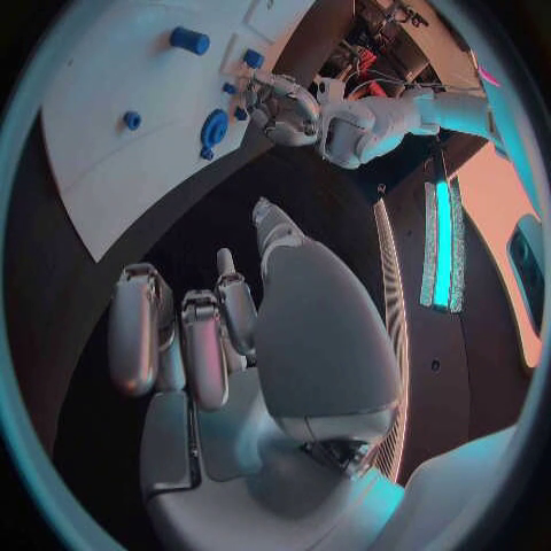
checking depth order, the surface at (180, 192) or the surface at (377, 225) nearer the camera? The surface at (180, 192)
how much farther is the surface at (393, 235) compared to the surface at (193, 189) 1399 millimeters
Which sits closer to the camera, the surface at (241, 131) or the surface at (147, 248), in this frame? The surface at (147, 248)
camera to the surface at (382, 222) distance pls 1968 millimeters
